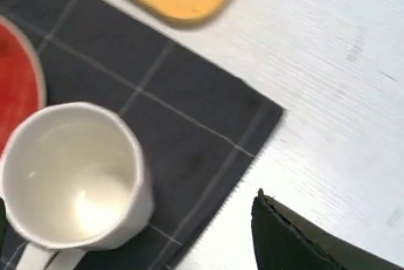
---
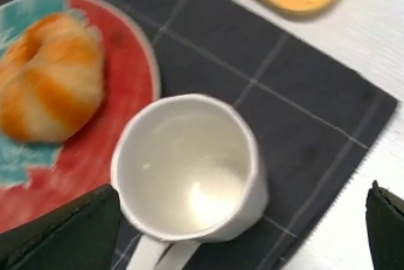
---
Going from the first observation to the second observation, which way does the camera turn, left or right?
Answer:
left
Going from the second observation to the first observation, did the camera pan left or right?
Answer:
right
